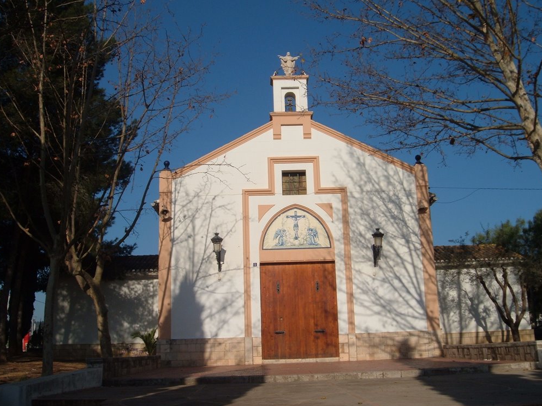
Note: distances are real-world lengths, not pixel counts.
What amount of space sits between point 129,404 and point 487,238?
16037mm

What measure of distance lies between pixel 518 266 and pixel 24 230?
573 inches

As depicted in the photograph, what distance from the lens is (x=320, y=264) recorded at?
16579 mm

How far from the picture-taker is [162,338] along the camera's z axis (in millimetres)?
16065

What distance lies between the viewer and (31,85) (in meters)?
13.8

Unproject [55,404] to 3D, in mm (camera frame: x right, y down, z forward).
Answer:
(-3395, 3188, 8962)

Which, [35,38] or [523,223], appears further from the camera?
[523,223]

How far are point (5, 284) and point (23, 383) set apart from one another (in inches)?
409

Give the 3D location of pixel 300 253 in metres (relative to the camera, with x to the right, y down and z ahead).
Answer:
(0.86, 1.47, 16.56)

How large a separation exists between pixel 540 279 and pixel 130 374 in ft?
40.8

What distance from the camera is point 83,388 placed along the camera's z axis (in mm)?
11051

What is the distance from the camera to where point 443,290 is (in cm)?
1968

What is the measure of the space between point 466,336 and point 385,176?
664cm

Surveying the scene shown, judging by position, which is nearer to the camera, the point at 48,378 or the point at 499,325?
the point at 48,378

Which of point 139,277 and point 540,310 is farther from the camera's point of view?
point 540,310

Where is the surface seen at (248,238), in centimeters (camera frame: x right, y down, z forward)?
(-67, 104, 1660)

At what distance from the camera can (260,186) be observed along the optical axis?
1703 centimetres

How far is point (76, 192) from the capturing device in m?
13.6

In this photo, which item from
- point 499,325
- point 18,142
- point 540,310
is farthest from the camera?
point 540,310

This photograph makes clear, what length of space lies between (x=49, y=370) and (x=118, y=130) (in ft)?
23.2

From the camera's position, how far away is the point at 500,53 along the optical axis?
906 cm

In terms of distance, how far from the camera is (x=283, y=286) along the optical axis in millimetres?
16415

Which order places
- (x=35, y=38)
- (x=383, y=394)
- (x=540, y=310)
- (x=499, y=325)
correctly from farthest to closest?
(x=540, y=310)
(x=499, y=325)
(x=35, y=38)
(x=383, y=394)
